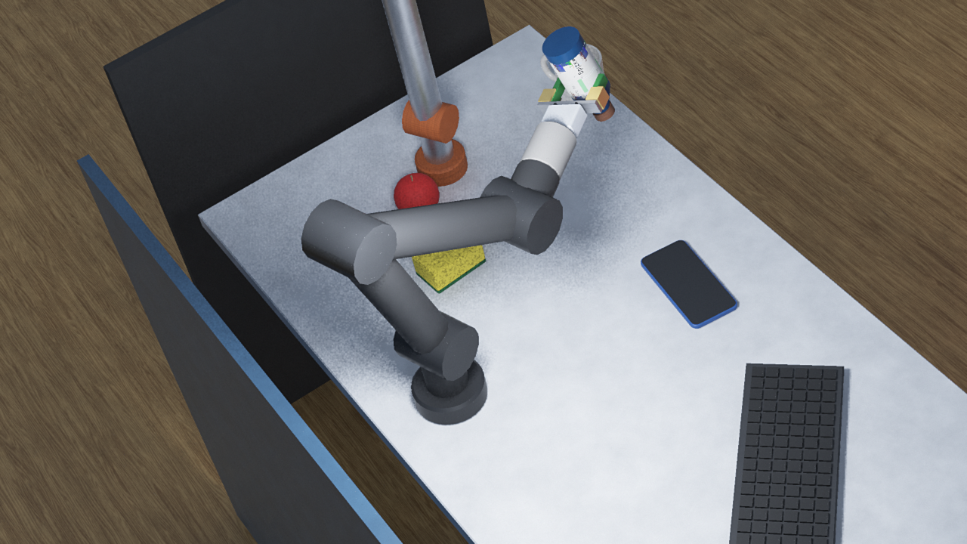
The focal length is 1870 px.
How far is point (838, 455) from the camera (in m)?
2.392
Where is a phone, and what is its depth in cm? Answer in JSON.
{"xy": [688, 284], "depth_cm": 262.9}
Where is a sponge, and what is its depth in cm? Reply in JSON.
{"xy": [448, 266], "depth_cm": 268.3}
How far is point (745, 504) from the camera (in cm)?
236.0
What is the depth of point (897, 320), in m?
3.442
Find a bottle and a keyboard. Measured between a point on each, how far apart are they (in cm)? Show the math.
Bottle: pixel (575, 66), depth ≈ 248.2 cm
Keyboard: pixel (788, 455), depth ≈ 240.3 cm
Gap across the image ≈ 57.7 cm
Depth gap = 248.2 − 240.3 = 7.9 cm
Distance = √(gap across the image² + depth gap²) = √(57.7² + 7.9²) = 58.2 cm
